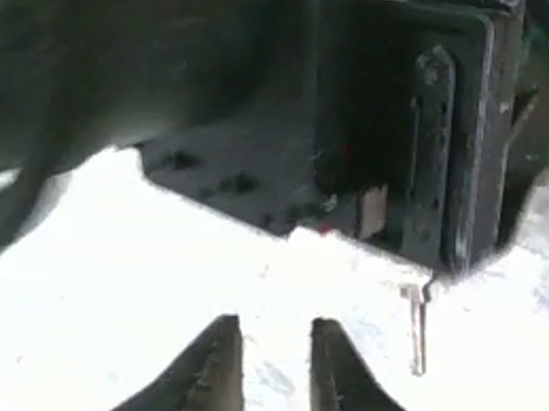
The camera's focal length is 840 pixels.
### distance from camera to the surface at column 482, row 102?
The camera's distance to the surface at column 482, row 102 comes out to 14.5 centimeters.

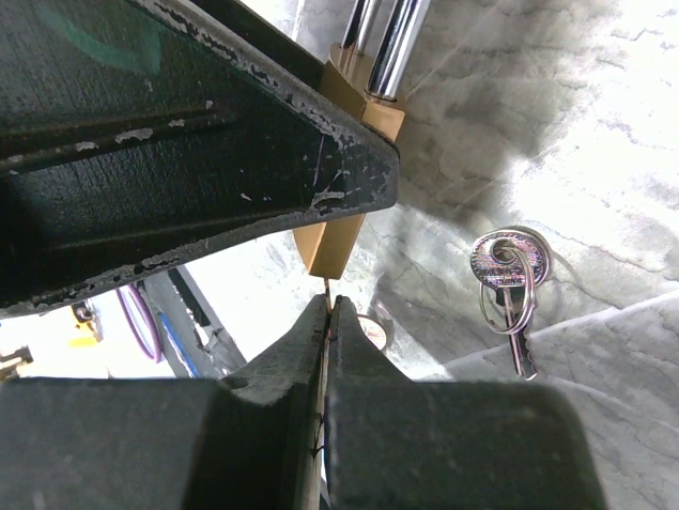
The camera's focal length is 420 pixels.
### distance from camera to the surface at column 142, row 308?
The camera's distance to the surface at column 142, row 308 comes out to 42.2 centimeters.

